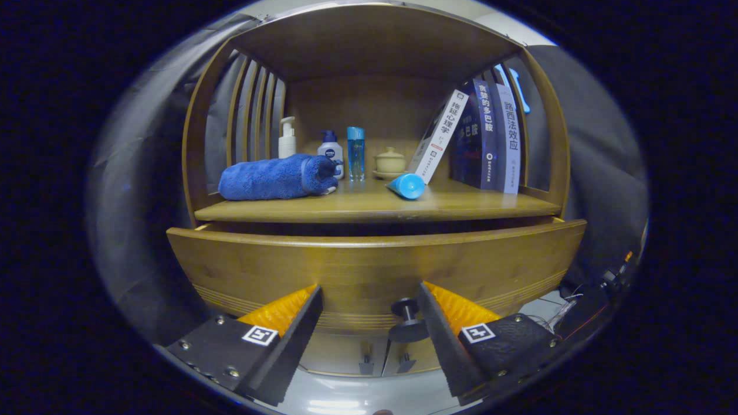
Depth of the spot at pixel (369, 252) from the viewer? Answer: 0.137 m from the camera.
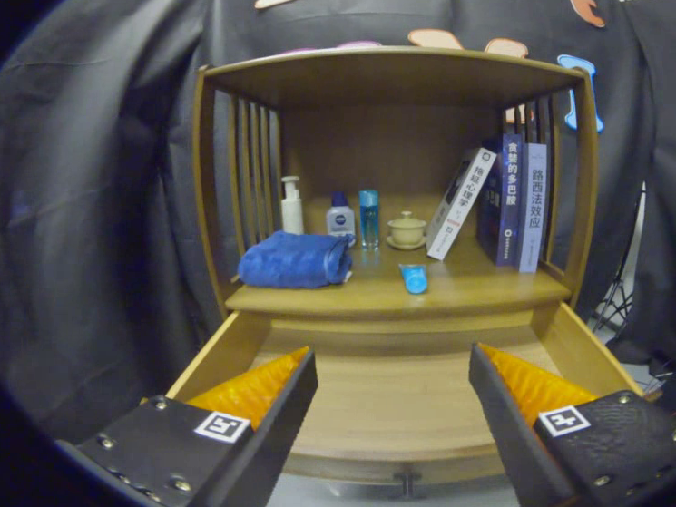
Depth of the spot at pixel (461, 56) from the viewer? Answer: 0.273 m from the camera.
